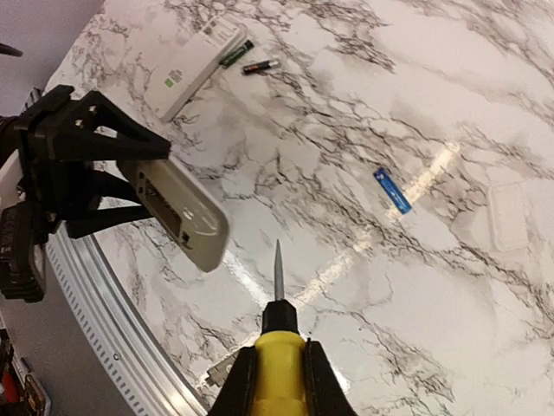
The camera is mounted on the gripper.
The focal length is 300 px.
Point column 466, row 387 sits 194 millimetres from the camera.
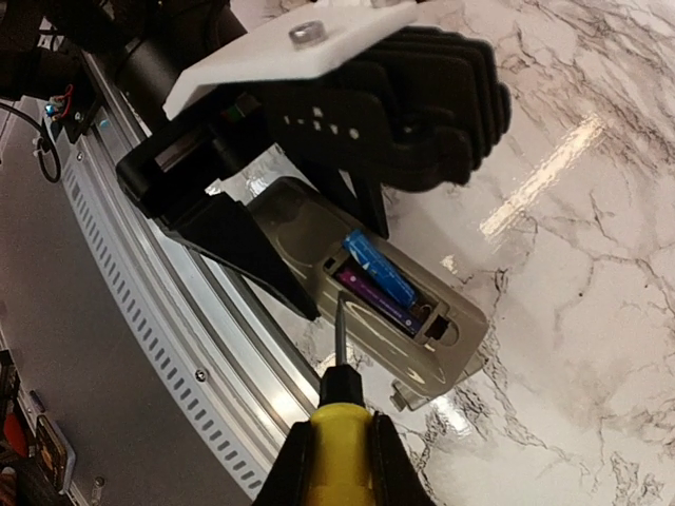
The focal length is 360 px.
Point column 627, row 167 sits 159 millimetres from the camera.
